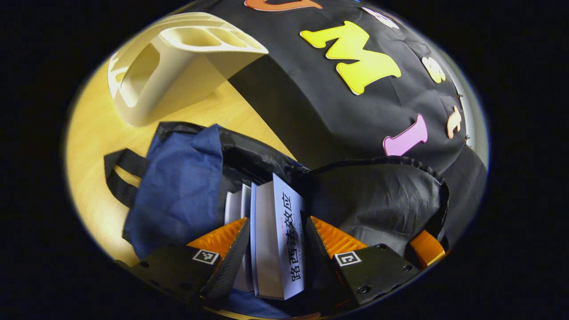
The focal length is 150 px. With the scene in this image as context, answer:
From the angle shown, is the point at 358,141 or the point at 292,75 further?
the point at 358,141

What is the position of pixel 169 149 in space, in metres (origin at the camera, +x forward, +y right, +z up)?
(0.116, -0.125, 0.016)

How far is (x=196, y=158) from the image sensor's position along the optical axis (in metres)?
0.15

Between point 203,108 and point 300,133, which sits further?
point 300,133

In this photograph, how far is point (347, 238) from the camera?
0.09 metres

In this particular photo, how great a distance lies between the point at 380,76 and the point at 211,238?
0.65 meters

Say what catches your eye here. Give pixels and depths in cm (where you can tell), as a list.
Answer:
- blue schoolbag (182, 186): 12.1 cm
- cream bookshelf (178, 66)
- white-covered book (278, 231): 10.9 cm

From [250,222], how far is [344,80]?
0.52 metres

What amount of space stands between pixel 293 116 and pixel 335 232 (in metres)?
0.44

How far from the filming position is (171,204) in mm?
103

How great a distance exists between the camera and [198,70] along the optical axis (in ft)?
0.39

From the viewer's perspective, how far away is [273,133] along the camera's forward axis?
1.714 ft

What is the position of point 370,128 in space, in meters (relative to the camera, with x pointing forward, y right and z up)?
(0.420, 0.310, 0.135)

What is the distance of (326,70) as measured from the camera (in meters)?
0.36

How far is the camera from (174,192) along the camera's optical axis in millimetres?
111

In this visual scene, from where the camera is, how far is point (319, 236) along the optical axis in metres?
0.10

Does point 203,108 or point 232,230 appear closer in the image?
point 232,230

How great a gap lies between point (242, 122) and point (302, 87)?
0.24 metres
